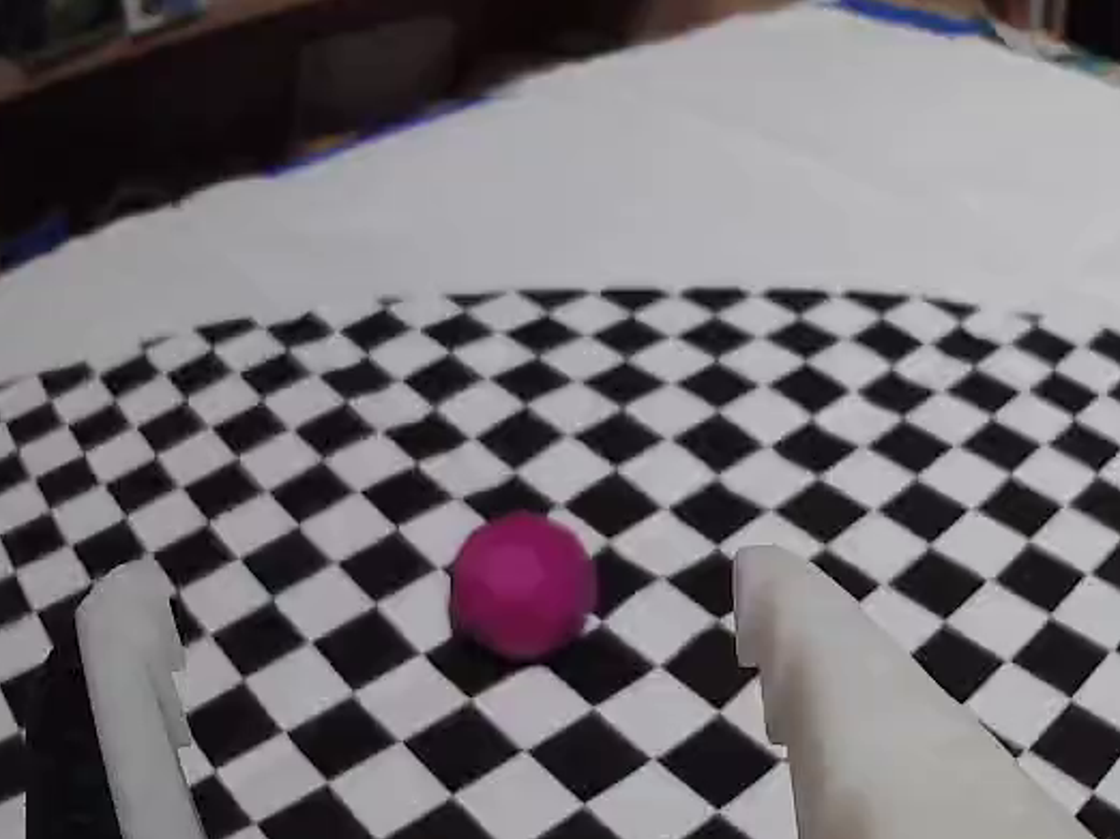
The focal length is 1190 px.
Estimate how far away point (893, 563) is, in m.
0.298
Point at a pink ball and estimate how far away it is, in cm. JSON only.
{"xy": [522, 593], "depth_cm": 25.7}
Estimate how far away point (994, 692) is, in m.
0.260
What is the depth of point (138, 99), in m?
1.093
